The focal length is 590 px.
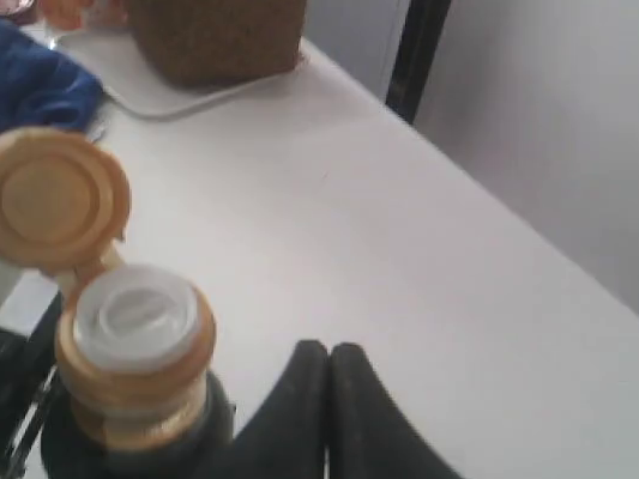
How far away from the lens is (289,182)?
0.558 metres

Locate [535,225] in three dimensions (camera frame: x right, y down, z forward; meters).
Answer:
(0.426, -0.027, 1.163)

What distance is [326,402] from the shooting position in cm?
9.4

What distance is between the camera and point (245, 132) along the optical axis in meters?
0.604

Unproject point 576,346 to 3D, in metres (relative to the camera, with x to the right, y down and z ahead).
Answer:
(0.205, 0.085, 0.472)

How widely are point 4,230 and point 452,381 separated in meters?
0.344

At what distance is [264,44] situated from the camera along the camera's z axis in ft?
2.120

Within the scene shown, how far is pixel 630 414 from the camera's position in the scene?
0.434 m

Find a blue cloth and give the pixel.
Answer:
[8, 83]

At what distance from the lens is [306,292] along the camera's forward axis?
465 millimetres

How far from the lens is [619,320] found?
502mm

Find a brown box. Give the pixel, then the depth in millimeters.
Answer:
(217,17), 598 millimeters

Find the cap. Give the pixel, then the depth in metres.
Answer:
[46,195], 0.156 metres

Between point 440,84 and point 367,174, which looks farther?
point 440,84

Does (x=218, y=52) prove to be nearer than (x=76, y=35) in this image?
Yes

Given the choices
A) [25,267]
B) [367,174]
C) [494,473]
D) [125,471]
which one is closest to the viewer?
[25,267]

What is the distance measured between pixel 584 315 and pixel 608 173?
0.589 meters

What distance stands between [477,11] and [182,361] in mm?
1097

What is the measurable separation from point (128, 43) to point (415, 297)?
0.459 meters

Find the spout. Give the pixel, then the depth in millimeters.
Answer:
(134,316), 159 millimeters

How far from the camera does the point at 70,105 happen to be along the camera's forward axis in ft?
1.832
